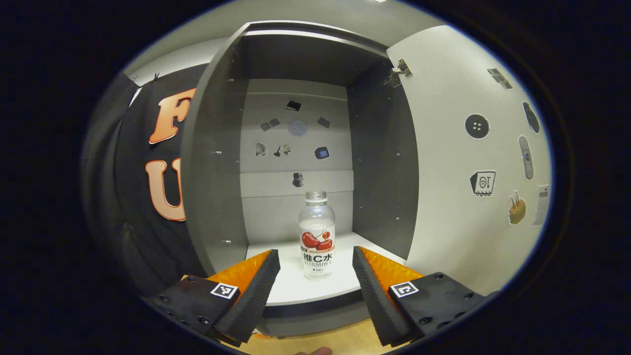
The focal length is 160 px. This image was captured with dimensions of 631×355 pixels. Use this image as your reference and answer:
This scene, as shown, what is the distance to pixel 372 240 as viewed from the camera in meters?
0.41

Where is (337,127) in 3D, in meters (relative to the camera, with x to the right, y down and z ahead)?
(0.077, -0.200, 0.499)

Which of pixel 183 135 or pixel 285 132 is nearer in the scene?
pixel 183 135

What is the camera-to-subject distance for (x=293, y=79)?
17.44 inches

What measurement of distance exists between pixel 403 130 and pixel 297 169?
31.2 centimetres

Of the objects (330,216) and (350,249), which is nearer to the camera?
(330,216)

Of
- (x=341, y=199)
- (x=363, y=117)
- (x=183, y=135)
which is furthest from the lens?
(x=341, y=199)

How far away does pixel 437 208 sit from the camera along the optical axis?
210 millimetres

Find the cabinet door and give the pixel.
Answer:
[464,163]

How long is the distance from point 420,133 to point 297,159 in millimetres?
341

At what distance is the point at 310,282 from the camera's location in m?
0.25

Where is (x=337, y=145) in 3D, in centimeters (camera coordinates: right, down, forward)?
(7.6, -12.8, 49.8)

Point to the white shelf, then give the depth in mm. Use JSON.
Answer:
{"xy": [296, 291], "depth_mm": 220}

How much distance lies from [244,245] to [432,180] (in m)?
0.46

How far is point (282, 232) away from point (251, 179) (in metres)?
0.20

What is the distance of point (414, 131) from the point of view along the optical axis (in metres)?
0.26

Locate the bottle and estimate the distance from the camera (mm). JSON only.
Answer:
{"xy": [316, 235], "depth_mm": 239}

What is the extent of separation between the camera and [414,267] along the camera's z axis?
23.2cm

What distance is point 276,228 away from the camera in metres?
0.45

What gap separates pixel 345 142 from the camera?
1.657 ft
